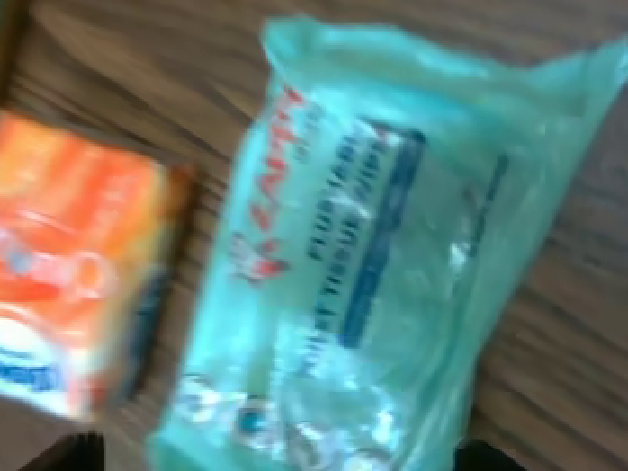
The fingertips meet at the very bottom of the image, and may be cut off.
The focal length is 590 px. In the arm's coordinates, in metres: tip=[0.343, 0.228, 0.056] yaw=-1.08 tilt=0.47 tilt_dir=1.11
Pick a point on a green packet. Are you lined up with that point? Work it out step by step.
Green packet: pixel (416, 141)
Going straight down, the gripper lands at: (330, 396)
Offset right in the image ≈ 0.018 m
Offset up in the image ≈ 0.057 m
Image right, in the arm's axes = (cos(yaw), sin(yaw)) = (cos(-1.08), sin(-1.08)) = (0.471, -0.882)
Image up, in the arm's axes = (-sin(yaw), cos(yaw)) = (0.882, 0.471)
Move = offset right × image right + offset up × image up = 0.018 × (0.471, -0.882) + 0.057 × (0.882, 0.471) = (0.059, 0.011) m
New position = tip + move = (0.343, 0.228) + (0.059, 0.011) = (0.402, 0.239) m
Length of the move = √(0.059² + 0.011²) = 0.060 m
Lined up (within 0.02 m)? 0.060 ≥ 0.02, so no
